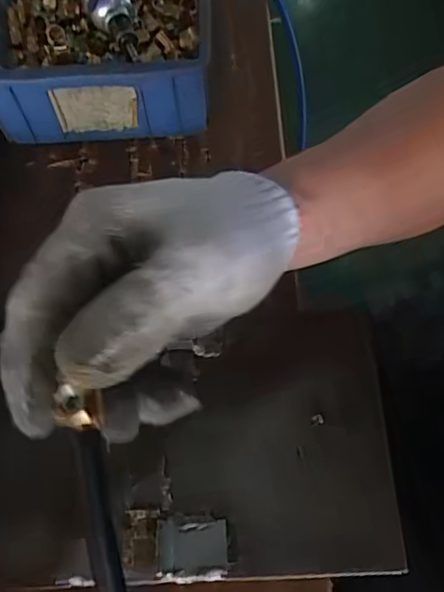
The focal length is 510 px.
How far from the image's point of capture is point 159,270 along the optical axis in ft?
0.601

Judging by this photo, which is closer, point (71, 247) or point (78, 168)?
point (71, 247)

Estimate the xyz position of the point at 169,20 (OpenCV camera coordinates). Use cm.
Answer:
(-4.6, -24.5, 45.6)

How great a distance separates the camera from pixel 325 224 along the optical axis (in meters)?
0.279

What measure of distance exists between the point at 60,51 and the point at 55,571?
39.8cm

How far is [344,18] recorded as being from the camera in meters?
0.766

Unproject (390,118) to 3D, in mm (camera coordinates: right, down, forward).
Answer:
(106, -112, 326)

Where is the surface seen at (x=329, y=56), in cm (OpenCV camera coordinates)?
(15.5, -34.5, 74.3)

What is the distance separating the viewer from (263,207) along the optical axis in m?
0.223

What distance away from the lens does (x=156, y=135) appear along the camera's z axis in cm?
48.2

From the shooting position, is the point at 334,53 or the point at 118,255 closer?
the point at 118,255

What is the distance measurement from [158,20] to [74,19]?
77 mm

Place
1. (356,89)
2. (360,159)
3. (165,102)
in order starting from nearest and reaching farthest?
(360,159) → (165,102) → (356,89)

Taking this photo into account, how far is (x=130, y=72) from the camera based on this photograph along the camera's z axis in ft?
1.330

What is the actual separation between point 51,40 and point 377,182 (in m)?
0.331

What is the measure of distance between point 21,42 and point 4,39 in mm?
24

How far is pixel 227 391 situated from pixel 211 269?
178 millimetres

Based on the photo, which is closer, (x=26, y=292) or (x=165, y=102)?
(x=26, y=292)

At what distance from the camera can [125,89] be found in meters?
0.428

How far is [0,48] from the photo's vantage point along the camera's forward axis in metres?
0.436

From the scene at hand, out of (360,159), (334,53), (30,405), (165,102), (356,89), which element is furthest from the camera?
(356,89)

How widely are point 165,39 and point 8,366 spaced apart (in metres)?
0.371

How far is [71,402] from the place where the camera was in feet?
0.573
